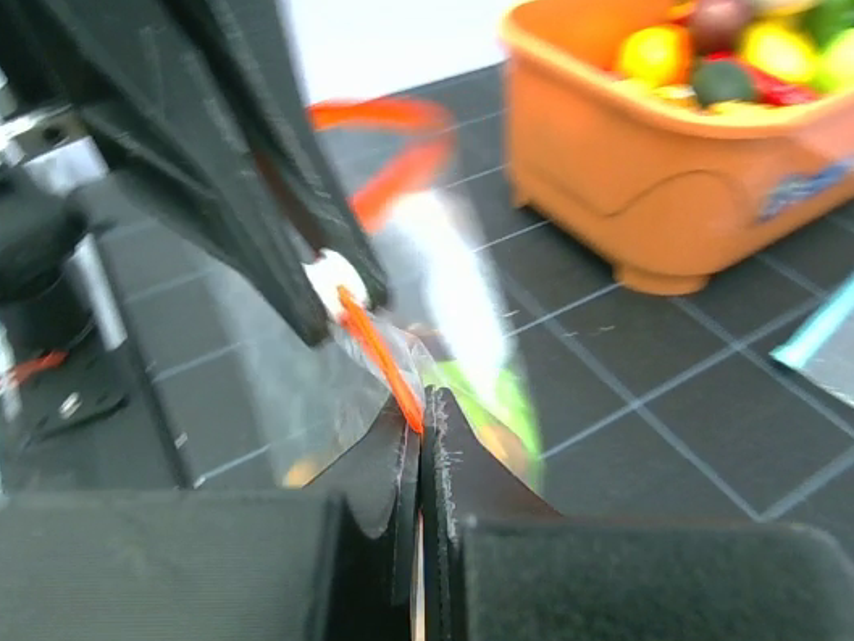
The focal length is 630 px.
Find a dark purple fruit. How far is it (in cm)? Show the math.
Location: (719, 18)
Endpoints: (694, 11), (740, 34)
Size in the image = sqrt((740 - 694)**2 + (34 - 11)**2) = 51 px
Real size ~ 4.7 cm
Distance = focal length * real size / size in the image = 630 * 4.7 / 51 = 58.1 cm
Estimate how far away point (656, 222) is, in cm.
47.2
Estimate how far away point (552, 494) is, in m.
0.402
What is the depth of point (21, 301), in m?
0.435
